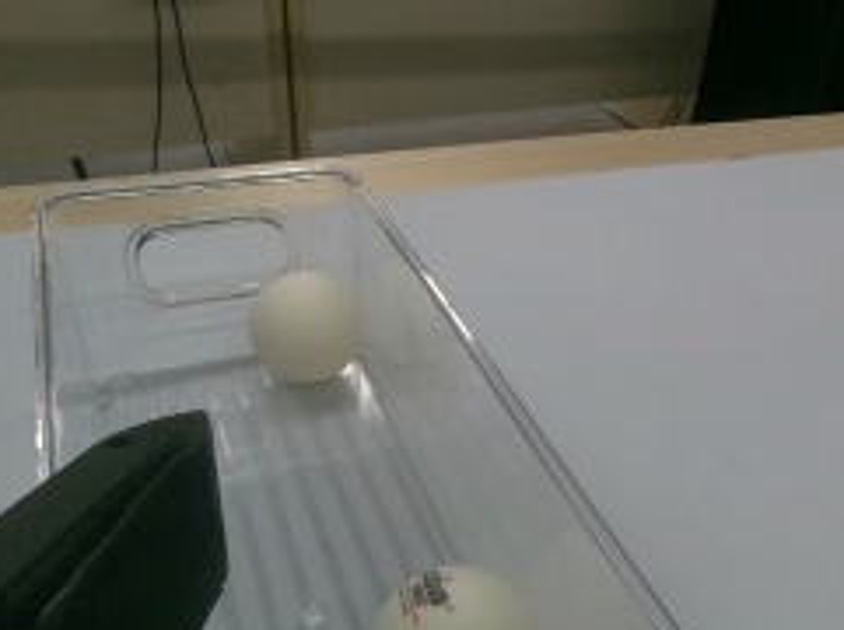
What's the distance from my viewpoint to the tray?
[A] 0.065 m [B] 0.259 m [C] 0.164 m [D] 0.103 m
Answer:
B
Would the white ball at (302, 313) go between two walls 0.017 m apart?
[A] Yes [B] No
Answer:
B
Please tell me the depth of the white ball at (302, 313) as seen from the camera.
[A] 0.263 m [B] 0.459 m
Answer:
A
